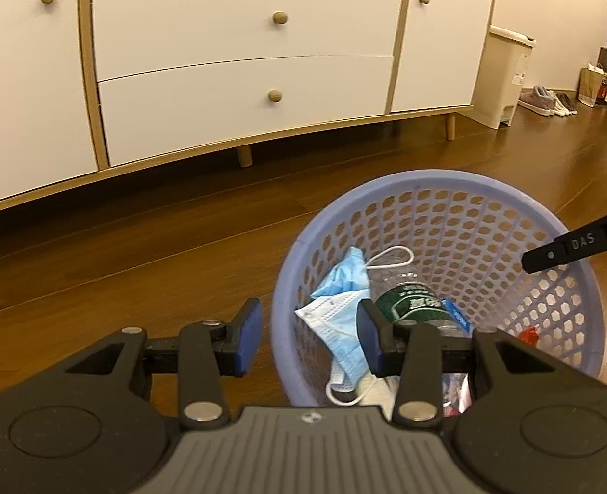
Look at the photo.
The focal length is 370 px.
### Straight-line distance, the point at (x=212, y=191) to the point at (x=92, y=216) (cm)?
~25.0 cm

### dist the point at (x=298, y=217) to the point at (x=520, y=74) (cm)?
Straight line: 111.0 cm.

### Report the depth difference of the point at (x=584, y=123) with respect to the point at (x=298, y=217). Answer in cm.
It's 100.2 cm deeper.

